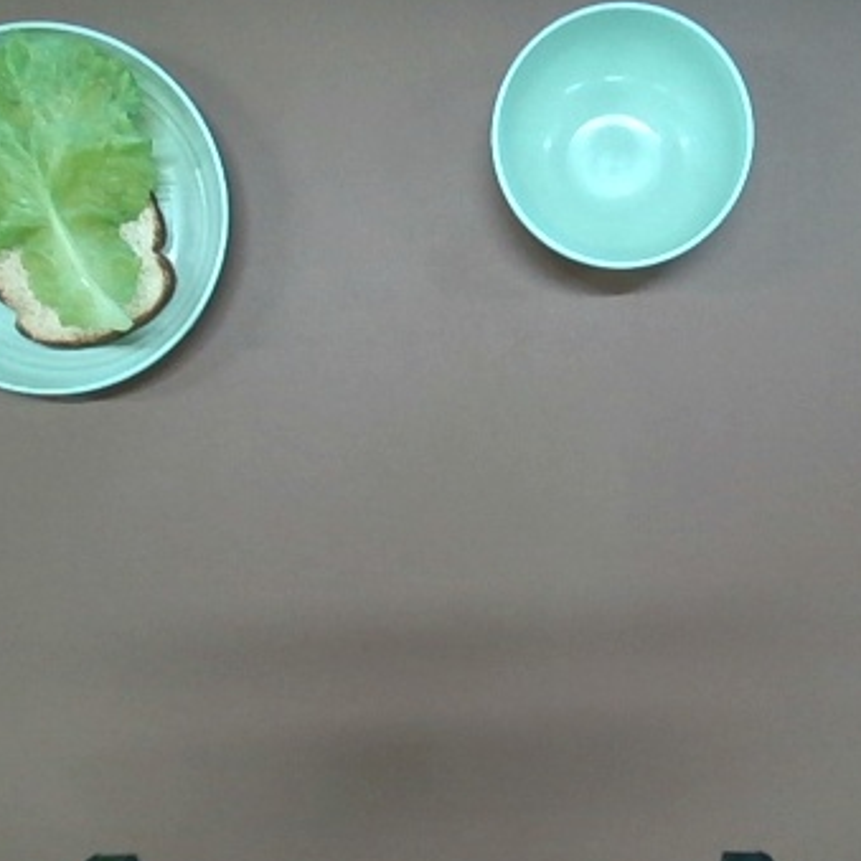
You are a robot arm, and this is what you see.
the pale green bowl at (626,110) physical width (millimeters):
135
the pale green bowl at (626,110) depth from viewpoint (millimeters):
541
